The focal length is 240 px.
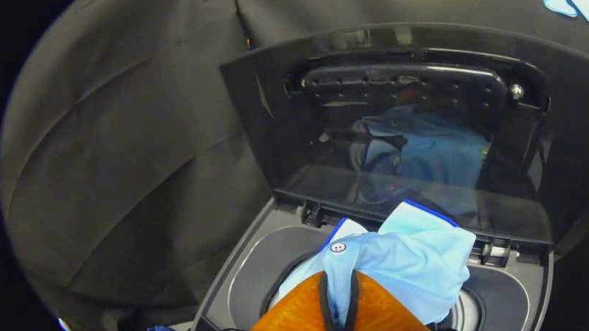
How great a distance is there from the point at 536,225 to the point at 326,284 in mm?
214

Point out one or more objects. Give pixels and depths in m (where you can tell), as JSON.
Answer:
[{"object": "washing machine", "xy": [512, 317], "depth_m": 0.106}, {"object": "lid", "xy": [426, 129], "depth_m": 0.158}, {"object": "light blue shirt", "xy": [407, 259]}]

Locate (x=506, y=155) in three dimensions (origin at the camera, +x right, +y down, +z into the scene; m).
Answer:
(0.158, -0.013, 0.126)

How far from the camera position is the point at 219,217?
2.347 feet

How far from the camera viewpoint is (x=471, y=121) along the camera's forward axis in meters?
0.129

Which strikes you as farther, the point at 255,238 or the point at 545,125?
the point at 255,238

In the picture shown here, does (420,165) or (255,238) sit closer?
(420,165)

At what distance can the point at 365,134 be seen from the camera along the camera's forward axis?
0.196m

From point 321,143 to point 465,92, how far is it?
145 mm

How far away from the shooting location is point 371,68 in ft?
0.483

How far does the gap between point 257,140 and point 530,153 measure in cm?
28.1

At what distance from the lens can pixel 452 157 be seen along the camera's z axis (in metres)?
0.162

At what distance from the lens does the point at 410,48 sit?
0.395ft

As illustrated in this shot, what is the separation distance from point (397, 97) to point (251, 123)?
0.166m

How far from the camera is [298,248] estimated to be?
0.330 metres

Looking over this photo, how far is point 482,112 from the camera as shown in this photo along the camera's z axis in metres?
0.119

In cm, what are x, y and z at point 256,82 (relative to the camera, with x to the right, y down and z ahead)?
(-4.0, -9.0, 21.3)

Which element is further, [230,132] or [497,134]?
[230,132]
